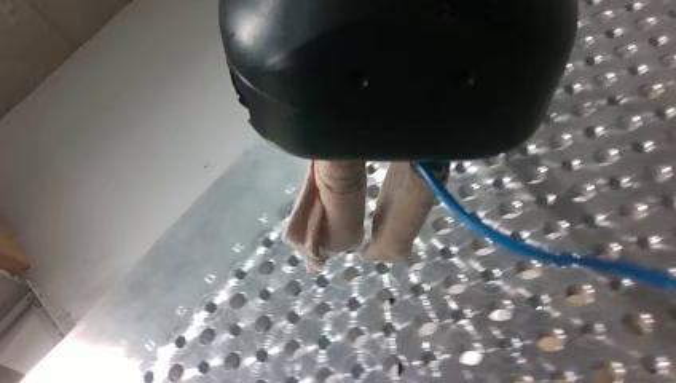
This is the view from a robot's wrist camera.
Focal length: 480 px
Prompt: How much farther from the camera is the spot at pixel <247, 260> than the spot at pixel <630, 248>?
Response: Approximately 5.9 cm.

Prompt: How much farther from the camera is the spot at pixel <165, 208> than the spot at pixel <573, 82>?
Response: Approximately 109.8 cm.

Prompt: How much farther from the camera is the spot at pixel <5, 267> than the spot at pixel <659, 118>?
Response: Approximately 106.4 cm.

